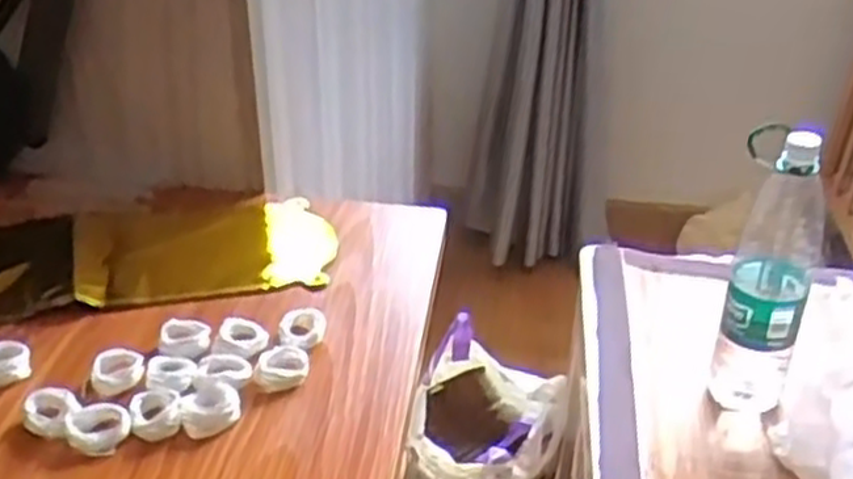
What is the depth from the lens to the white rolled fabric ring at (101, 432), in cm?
48.0
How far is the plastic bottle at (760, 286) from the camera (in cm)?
101.8
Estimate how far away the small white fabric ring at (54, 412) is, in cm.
48.6
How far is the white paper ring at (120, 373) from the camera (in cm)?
51.8
